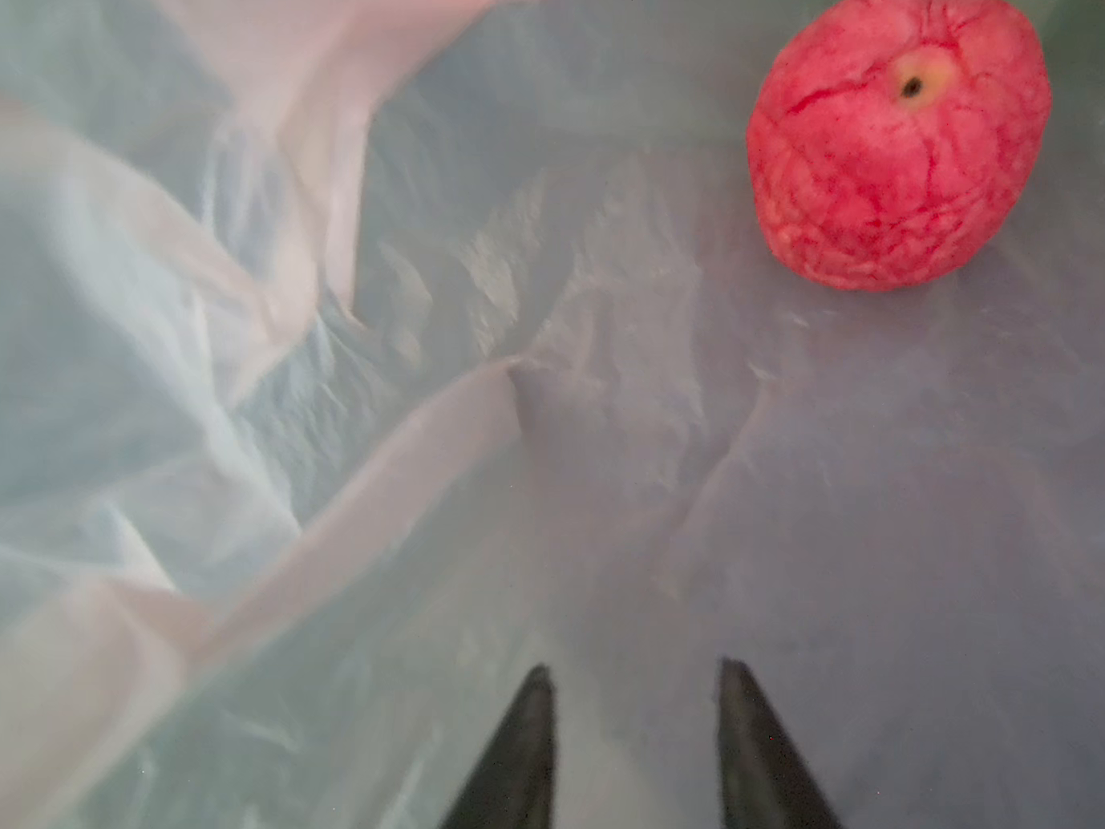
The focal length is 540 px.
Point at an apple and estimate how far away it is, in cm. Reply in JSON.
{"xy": [899, 134], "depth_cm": 13.0}
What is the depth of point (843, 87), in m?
0.13
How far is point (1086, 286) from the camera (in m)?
0.16
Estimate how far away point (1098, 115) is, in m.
0.17
